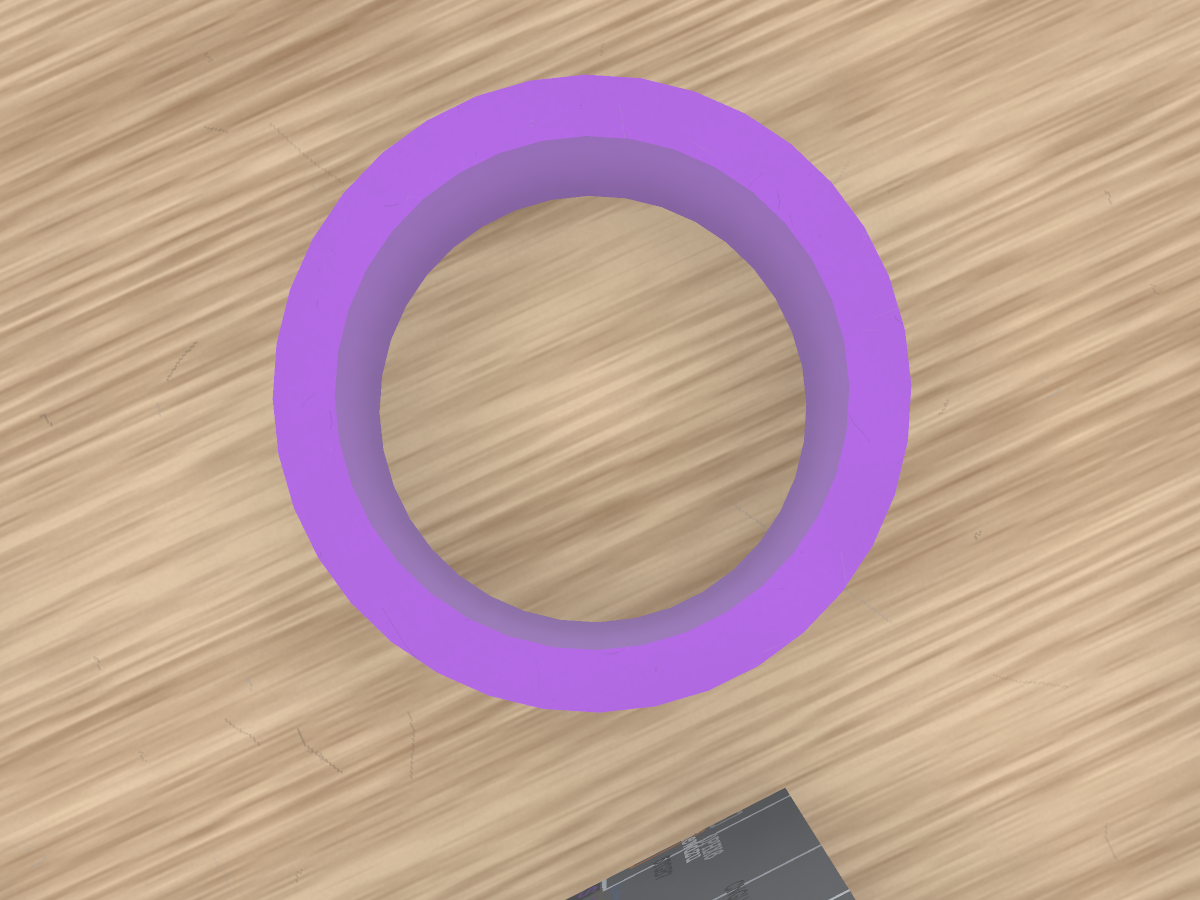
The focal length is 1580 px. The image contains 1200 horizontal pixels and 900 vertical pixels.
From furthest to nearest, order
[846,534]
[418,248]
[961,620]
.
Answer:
[961,620], [418,248], [846,534]

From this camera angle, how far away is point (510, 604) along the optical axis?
0.280 m

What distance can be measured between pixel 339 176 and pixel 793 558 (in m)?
0.111

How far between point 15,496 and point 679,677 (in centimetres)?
12.8

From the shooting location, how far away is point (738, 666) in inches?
9.14

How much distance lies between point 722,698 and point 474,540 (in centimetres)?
5.2

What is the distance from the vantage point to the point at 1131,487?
28.1 cm

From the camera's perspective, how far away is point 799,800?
0.280 meters

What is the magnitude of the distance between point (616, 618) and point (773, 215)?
0.082 meters

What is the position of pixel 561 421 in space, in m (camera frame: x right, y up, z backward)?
(-0.007, 0.005, -0.281)

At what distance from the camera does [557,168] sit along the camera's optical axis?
0.255 meters

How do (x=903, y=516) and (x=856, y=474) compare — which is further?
(x=903, y=516)

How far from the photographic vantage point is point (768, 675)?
11.02 inches

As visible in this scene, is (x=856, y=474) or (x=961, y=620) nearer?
(x=856, y=474)

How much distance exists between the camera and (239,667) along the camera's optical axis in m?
0.280

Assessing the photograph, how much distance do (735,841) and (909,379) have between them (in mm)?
83

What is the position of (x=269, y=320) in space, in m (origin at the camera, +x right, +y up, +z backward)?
(-0.059, 0.023, -0.281)

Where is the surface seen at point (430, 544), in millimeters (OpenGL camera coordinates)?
(-30, -17, -280)

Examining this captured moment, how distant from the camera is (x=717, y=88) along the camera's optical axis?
28.3 cm

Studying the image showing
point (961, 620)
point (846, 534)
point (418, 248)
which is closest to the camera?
point (846, 534)

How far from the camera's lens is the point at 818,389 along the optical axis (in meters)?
0.264
